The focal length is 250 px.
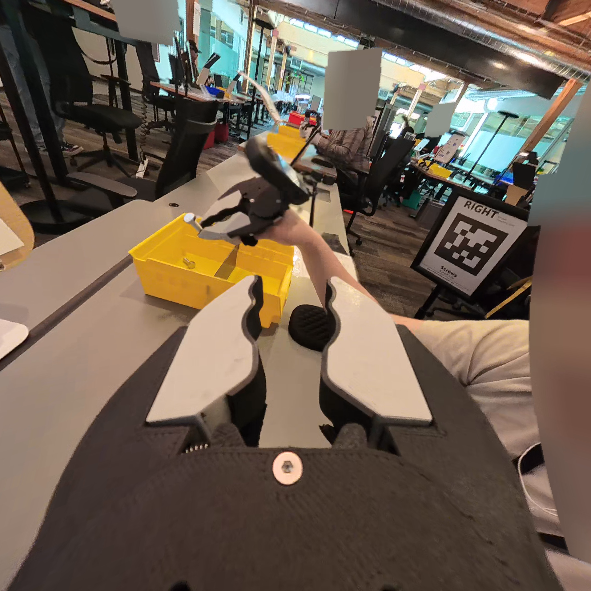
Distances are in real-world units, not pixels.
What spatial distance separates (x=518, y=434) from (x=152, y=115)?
20.039 ft

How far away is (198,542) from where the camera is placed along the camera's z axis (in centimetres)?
4.1

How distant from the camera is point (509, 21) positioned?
398.3 cm

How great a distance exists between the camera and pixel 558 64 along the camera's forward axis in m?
4.307

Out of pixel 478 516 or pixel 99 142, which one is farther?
pixel 99 142

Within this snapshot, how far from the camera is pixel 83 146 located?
2.893 m

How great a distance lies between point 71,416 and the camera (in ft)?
1.045

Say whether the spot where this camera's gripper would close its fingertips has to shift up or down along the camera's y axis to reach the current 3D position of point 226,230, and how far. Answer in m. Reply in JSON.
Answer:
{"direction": "up", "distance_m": 0.091}

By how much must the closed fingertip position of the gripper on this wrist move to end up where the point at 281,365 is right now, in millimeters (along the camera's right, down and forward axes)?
(-26, 141, 321)

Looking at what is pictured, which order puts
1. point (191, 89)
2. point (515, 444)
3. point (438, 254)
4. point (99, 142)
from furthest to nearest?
1. point (191, 89)
2. point (99, 142)
3. point (438, 254)
4. point (515, 444)

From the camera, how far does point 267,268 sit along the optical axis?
2.144ft

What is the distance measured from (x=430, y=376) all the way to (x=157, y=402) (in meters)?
0.077

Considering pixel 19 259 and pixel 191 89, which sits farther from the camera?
pixel 191 89

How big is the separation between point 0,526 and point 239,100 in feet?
20.303

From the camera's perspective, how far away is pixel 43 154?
7.927 ft

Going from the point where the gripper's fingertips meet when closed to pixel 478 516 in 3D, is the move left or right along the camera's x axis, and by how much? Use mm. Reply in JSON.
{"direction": "right", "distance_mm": 35}

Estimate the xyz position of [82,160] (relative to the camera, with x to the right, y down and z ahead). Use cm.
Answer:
(-217.9, -137.7, 253.5)

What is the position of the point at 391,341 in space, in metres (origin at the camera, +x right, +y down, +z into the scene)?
(0.033, 0.016, 0.086)

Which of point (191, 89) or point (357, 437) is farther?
point (191, 89)

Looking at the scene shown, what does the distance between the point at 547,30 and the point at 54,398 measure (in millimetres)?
7334

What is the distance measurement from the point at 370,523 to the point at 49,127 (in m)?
2.884

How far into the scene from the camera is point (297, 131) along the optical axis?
7.541 feet

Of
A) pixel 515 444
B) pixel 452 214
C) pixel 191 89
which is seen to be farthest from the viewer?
pixel 191 89

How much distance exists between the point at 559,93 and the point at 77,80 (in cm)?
782.8

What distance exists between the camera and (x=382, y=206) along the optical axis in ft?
14.413

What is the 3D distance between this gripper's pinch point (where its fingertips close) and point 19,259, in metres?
0.416

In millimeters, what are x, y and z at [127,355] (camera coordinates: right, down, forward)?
(-271, 97, 401)
